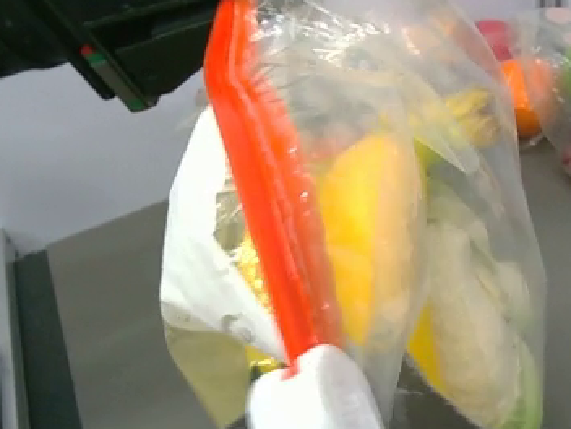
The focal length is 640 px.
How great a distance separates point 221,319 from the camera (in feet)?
0.391

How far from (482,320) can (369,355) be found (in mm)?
62

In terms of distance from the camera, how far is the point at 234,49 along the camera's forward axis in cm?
15.5

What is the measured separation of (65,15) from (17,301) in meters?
0.441

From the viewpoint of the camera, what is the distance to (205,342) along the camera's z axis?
132 mm

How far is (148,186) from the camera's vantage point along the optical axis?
0.749m

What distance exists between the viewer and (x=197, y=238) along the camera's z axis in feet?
0.428

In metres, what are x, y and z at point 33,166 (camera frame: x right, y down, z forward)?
(-0.256, -0.048, 0.698)

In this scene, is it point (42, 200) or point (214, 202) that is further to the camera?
point (42, 200)

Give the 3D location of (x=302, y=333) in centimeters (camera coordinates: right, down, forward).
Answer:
(0.3, 1.8, 9.4)

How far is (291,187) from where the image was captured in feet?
0.370

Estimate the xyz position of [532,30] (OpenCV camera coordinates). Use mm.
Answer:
(221, -165, 554)

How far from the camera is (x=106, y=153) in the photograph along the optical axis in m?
0.718

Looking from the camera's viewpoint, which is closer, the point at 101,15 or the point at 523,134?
the point at 101,15

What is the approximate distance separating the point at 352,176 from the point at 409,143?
25 mm

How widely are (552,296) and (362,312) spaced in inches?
14.46

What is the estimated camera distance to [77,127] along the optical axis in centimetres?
69.6

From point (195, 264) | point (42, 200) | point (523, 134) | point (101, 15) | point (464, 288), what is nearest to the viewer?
point (195, 264)

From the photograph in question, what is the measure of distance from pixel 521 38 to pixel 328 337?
0.537 meters

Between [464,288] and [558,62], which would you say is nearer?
[464,288]

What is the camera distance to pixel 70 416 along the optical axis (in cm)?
45.0

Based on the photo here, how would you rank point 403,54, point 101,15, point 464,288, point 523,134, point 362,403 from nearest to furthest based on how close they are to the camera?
point 362,403
point 464,288
point 403,54
point 101,15
point 523,134

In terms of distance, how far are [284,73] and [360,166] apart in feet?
0.103
